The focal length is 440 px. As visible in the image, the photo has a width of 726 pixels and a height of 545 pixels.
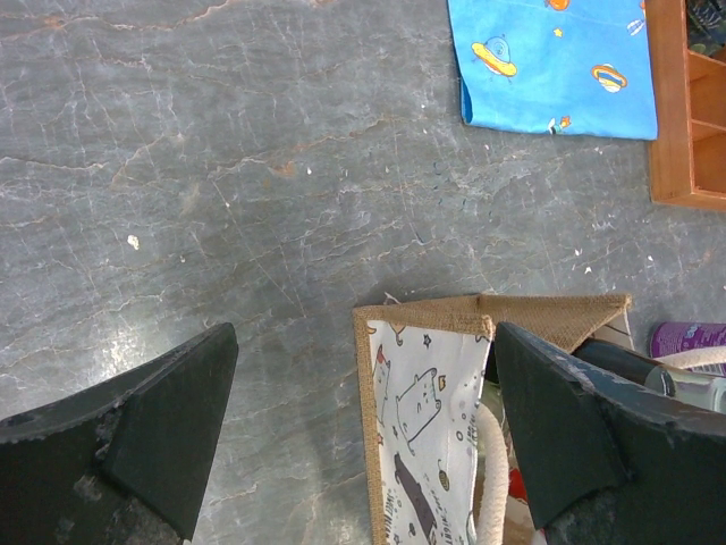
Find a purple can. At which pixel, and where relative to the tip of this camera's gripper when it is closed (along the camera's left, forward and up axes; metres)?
[689, 337], offset (-0.357, 0.338, -0.054)

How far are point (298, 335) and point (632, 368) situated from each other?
232 millimetres

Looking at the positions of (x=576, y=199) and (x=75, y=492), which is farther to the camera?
(x=576, y=199)

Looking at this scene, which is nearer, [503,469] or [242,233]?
[503,469]

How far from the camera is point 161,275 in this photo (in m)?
0.318

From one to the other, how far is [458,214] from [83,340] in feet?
1.066

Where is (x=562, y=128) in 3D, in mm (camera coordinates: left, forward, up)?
(-206, 472, 153)

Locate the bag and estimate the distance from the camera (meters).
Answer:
(545, 312), 0.325 meters

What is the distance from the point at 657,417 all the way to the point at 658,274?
57.2cm

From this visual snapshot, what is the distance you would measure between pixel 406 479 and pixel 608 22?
55.5 centimetres

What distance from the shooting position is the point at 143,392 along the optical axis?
89 millimetres

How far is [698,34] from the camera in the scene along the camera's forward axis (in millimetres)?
525

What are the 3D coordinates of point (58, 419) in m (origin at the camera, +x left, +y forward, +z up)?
(0.052, 0.074, -0.025)

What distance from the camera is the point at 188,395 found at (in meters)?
0.110

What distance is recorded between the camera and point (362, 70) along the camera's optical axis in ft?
1.292

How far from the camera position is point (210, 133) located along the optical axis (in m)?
0.337

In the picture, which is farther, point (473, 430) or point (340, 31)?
point (340, 31)

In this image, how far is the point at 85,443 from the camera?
7.0cm

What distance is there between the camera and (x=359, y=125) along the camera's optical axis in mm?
389
